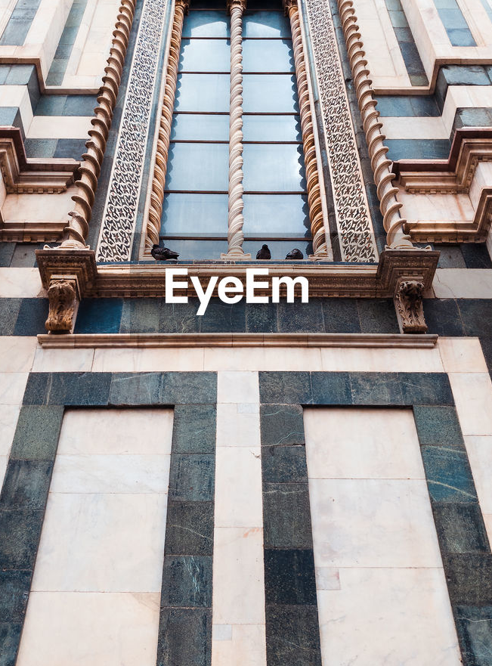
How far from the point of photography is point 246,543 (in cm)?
611

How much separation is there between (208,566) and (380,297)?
320 cm

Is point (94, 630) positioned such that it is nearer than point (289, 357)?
Yes

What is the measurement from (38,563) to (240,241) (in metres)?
4.27

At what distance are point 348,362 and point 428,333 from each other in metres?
0.88

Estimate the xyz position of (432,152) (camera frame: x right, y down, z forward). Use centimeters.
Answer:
(225, -218, 948)

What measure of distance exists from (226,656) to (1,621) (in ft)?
5.28

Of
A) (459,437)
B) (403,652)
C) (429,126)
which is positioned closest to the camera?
(403,652)

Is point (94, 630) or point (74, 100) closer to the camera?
point (94, 630)

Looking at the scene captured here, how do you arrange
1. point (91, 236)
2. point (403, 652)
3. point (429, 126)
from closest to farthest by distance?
point (403, 652), point (91, 236), point (429, 126)

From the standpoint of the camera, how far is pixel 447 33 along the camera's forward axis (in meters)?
10.5

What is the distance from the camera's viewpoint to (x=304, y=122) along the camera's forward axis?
34.2 feet

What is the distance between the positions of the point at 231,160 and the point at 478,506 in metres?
5.54

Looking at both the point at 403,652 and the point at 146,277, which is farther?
the point at 146,277

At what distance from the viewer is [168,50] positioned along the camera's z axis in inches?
454

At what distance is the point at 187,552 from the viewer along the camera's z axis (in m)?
6.06

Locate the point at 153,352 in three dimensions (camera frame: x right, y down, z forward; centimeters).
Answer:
(-84, 18, 724)

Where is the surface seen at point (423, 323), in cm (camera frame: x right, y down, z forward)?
(166, -10, 744)

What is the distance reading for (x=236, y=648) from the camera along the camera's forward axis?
5.63m

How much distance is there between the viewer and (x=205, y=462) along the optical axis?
6.54m

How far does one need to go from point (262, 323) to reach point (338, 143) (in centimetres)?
324

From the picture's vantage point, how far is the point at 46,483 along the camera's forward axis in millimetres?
6393

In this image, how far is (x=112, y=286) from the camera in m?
7.75
